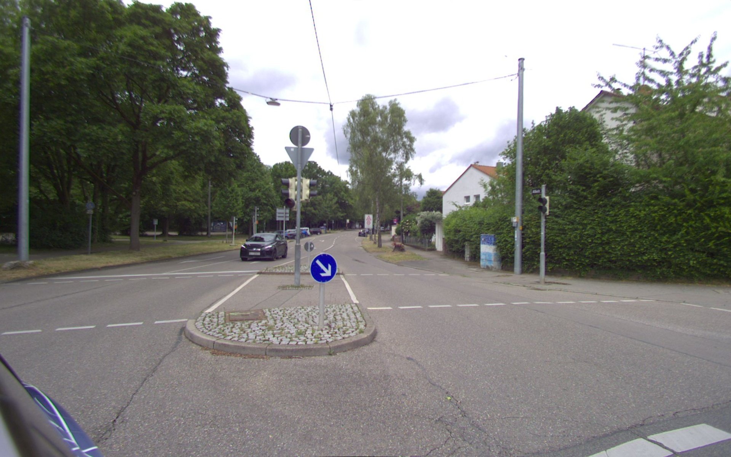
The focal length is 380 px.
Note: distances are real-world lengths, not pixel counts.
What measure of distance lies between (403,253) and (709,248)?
15388mm

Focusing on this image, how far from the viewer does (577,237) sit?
14401mm

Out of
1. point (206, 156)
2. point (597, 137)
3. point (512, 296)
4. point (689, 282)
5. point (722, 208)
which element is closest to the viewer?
point (512, 296)

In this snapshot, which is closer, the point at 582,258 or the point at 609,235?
the point at 609,235

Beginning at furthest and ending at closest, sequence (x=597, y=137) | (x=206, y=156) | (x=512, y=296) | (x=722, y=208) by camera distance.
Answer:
1. (x=206, y=156)
2. (x=597, y=137)
3. (x=722, y=208)
4. (x=512, y=296)

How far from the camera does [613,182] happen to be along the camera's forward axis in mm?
13884

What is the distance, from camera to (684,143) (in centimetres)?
1190

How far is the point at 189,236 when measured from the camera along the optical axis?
53.0 meters

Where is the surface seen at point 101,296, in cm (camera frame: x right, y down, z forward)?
(-681, 179, 1001)

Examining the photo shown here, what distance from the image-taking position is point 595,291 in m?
12.0

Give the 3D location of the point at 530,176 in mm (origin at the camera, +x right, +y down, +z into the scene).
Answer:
(8637, -2469, 19162)

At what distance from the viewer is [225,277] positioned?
47.2 ft

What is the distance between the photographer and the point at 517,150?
647 inches

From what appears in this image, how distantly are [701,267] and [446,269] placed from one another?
9.53 meters

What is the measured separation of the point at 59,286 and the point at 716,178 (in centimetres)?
2134

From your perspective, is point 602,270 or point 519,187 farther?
point 519,187

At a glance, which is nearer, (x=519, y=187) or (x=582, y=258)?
(x=582, y=258)

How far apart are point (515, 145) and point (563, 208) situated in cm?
494

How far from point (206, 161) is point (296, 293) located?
11.2m

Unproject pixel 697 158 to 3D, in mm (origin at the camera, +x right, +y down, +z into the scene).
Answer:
(11413, -2250, 12840)

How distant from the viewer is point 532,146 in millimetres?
17962

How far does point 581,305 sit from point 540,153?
30.3 feet

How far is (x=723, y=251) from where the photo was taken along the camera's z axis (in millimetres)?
12117
